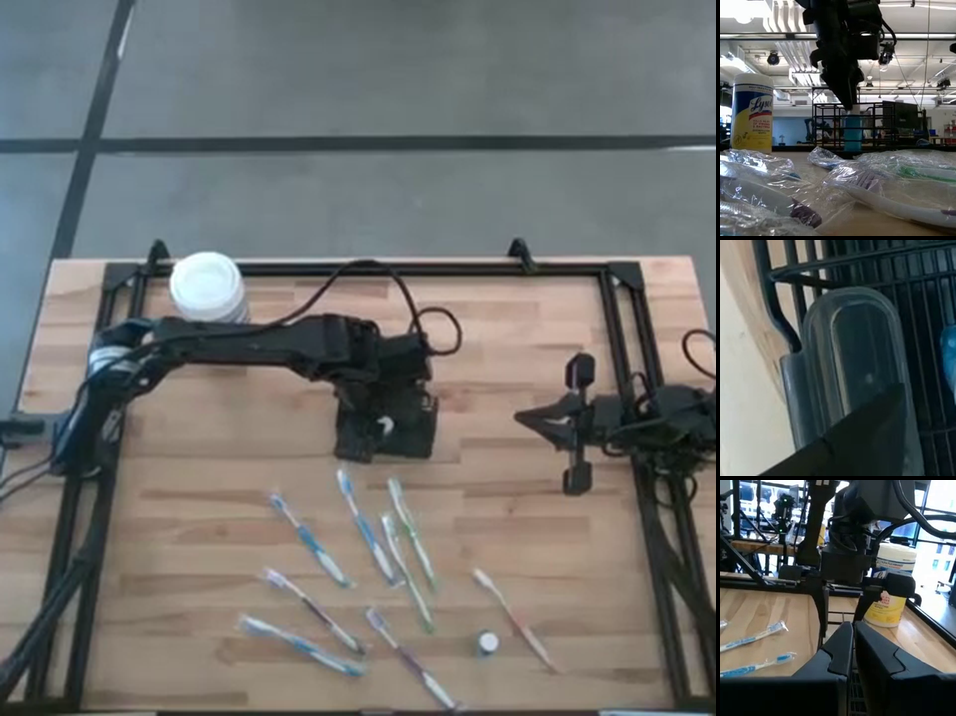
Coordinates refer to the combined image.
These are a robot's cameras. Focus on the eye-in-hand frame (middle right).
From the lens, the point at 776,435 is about 241 millimeters away.
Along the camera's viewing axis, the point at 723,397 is 249 millimeters out.
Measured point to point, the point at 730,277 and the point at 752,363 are 48 millimeters apart.
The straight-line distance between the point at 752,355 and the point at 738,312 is 25 millimeters.
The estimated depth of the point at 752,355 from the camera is 241 millimeters.
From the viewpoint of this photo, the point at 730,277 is 240 millimeters away.
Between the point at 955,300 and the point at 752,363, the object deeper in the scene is the point at 752,363.
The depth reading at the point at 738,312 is 240 millimeters.
